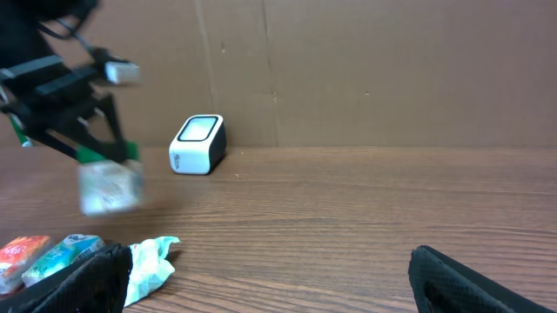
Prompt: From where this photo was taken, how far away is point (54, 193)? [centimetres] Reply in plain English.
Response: The depth is 56.0 centimeters.

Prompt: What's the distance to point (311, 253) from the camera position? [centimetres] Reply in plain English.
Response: Maybe 34.6 centimeters.

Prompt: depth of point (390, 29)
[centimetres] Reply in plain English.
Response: Roughly 50.8 centimeters.

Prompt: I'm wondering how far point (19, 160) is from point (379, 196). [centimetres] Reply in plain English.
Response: 92.3 centimeters

